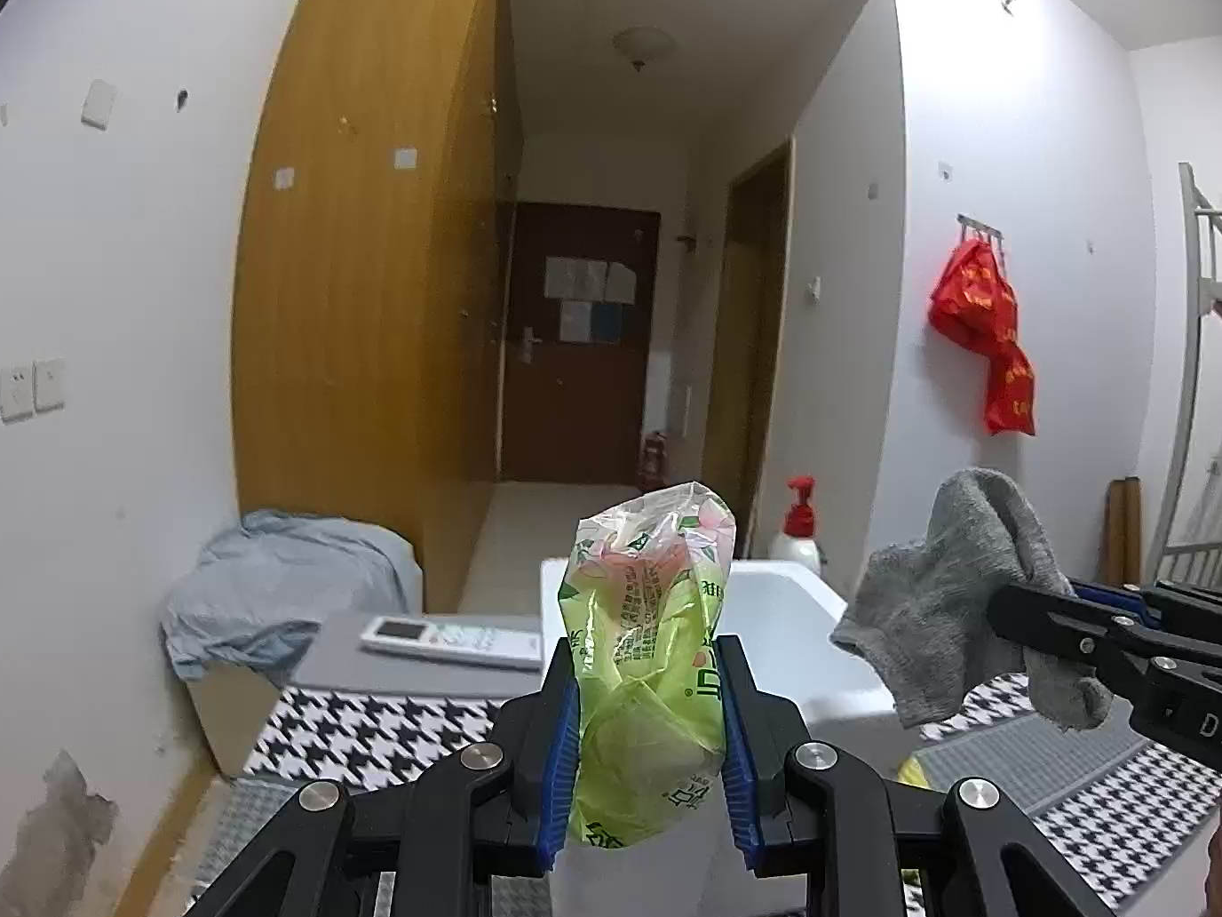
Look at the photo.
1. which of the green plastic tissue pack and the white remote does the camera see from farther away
white remote
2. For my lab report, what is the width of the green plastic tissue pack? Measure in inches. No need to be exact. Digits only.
1
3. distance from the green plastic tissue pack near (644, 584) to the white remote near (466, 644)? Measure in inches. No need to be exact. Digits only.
17
